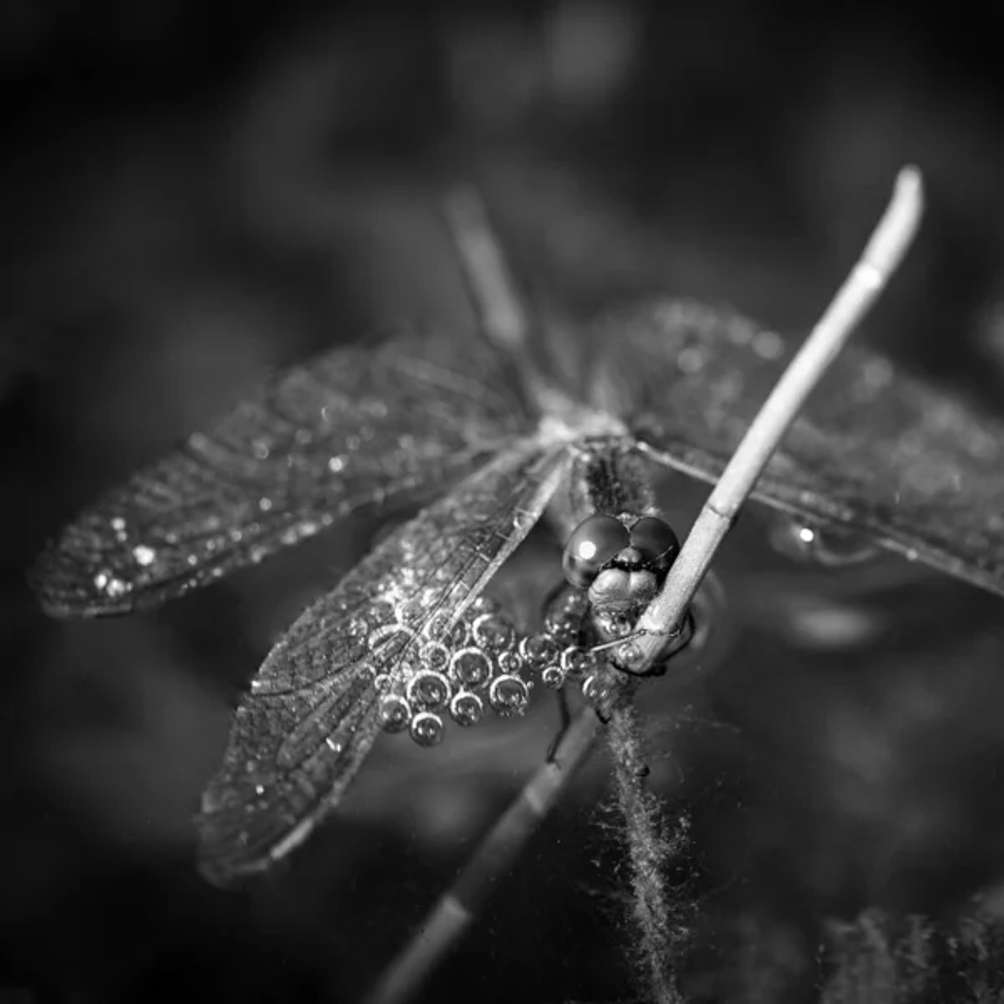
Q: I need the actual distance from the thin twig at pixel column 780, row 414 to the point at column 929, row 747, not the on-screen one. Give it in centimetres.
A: 2.3
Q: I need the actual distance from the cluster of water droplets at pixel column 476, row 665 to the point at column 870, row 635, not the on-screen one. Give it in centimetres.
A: 2.4
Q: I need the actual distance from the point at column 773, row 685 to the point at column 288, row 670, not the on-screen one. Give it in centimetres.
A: 2.6
